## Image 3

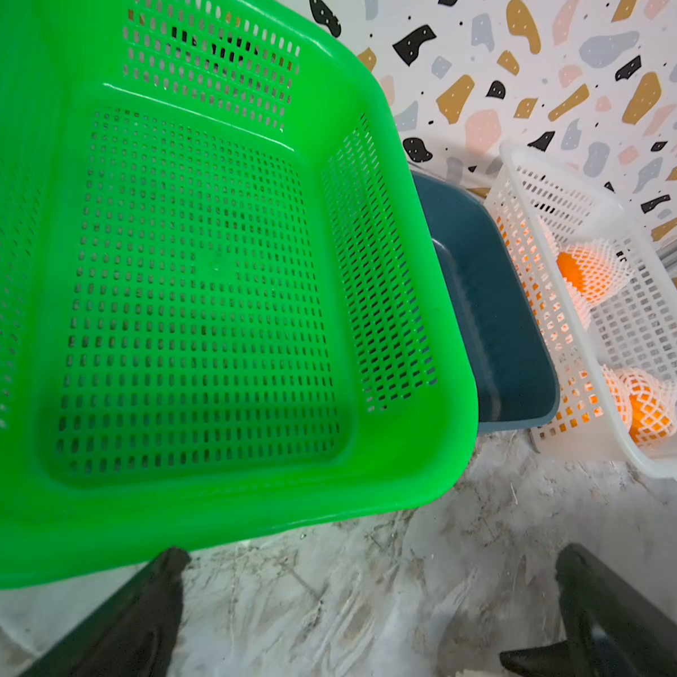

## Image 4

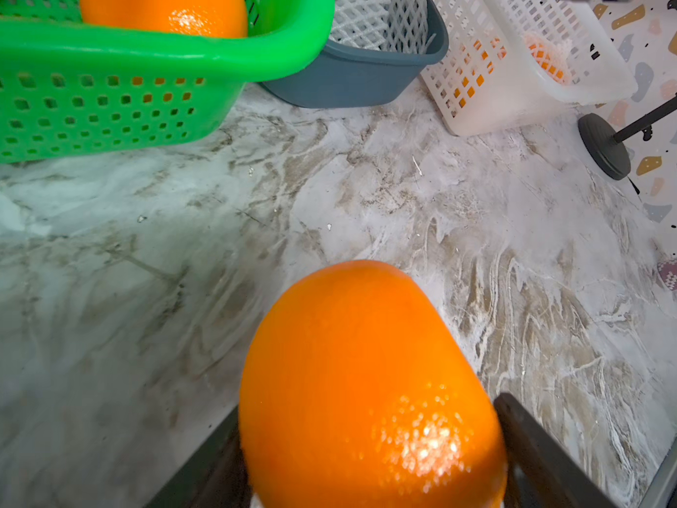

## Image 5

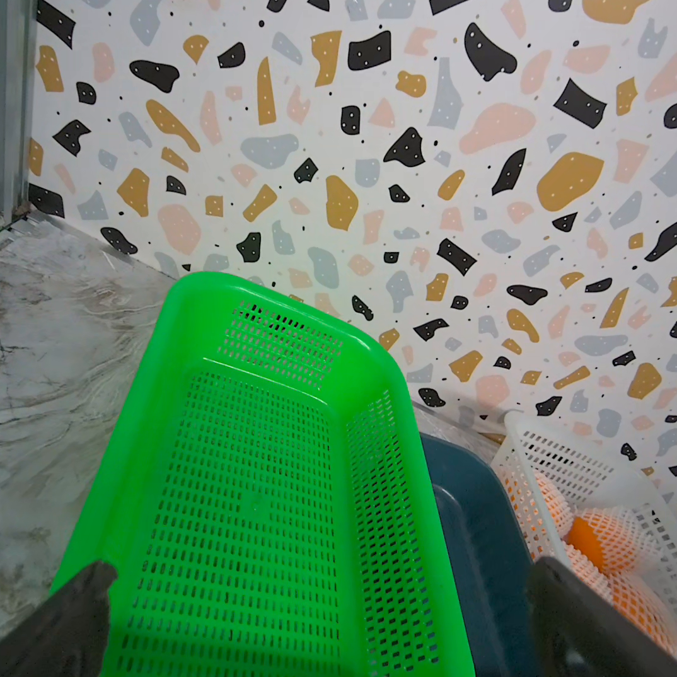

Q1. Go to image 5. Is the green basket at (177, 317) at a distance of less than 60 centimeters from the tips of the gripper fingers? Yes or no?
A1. yes

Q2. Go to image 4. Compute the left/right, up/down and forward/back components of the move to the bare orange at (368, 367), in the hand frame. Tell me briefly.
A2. About 0.1 centimeters to the left, 3.0 centimeters up and 1.1 centimeters back.

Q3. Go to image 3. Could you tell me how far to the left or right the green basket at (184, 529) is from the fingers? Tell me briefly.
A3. Maybe 6.9 centimeters to the left.

